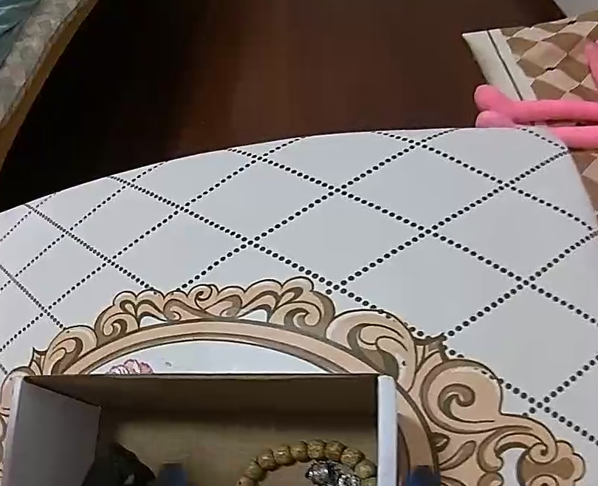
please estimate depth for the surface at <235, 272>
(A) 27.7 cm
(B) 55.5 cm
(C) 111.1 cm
(A)
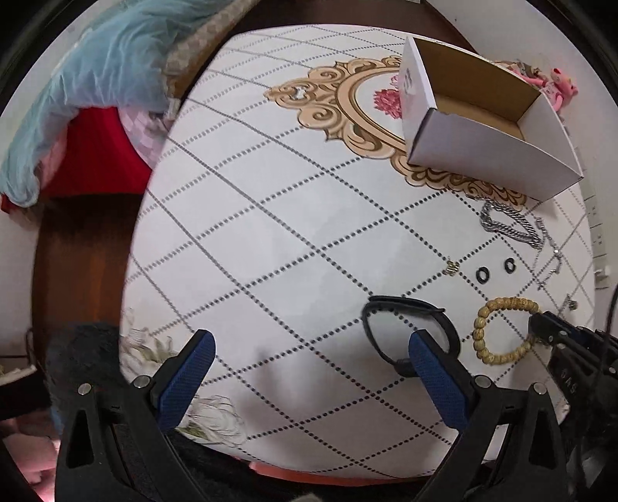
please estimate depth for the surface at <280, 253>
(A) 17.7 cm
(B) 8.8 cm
(A)
